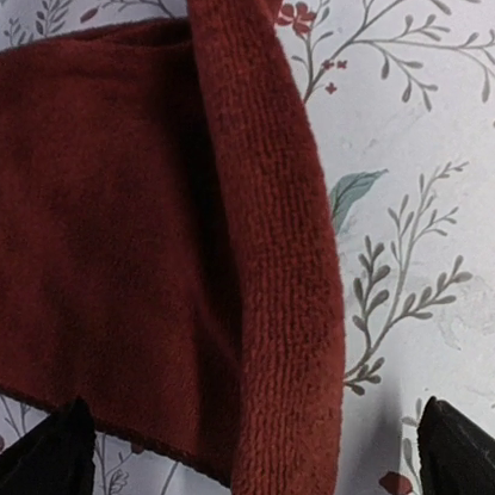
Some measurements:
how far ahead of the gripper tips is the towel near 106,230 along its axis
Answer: 4.8 cm.
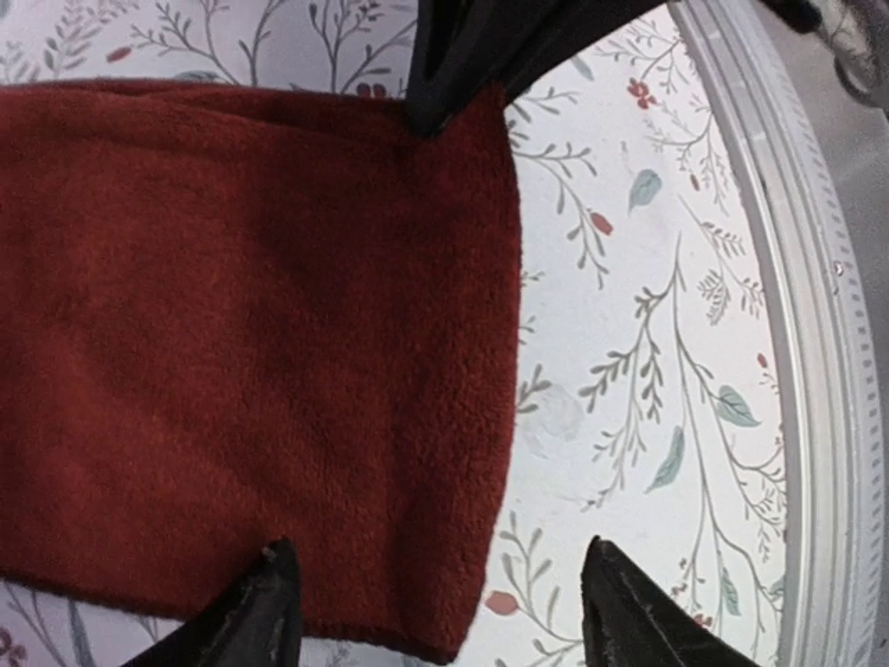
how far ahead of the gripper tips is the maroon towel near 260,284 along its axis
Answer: 4.7 cm.
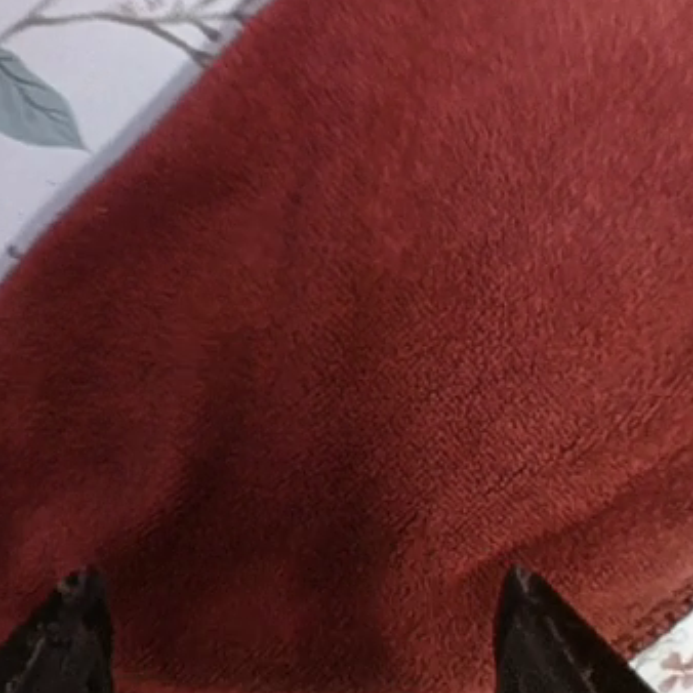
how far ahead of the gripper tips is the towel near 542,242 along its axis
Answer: 4.2 cm.
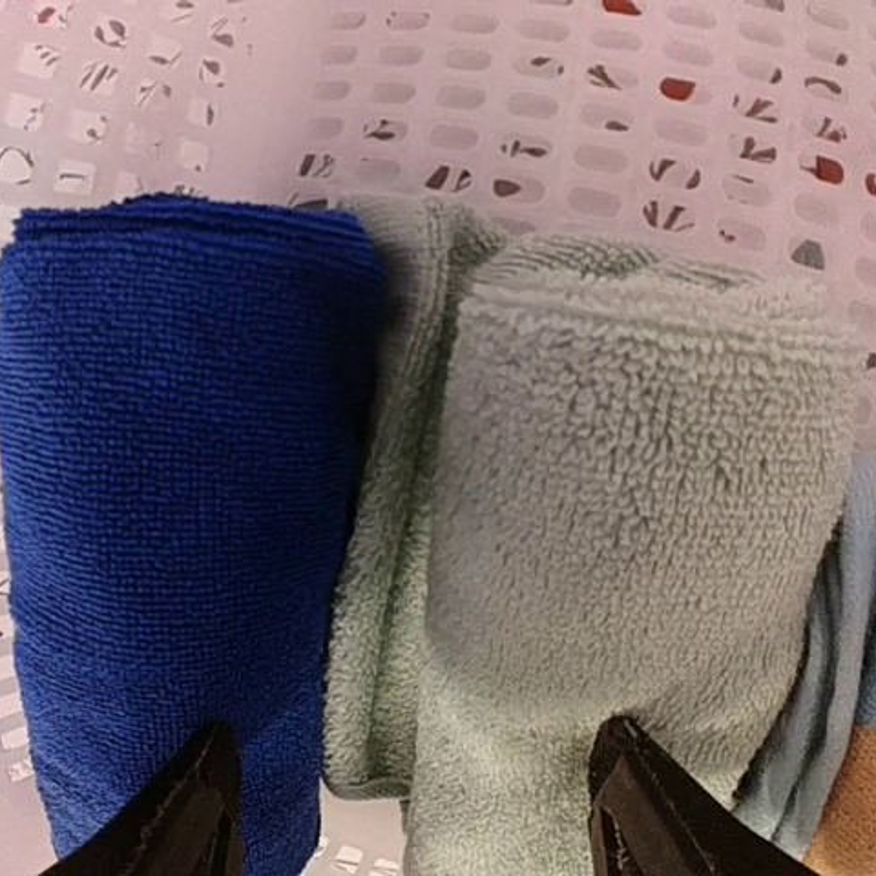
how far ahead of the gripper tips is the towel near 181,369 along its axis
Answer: 1.2 cm.
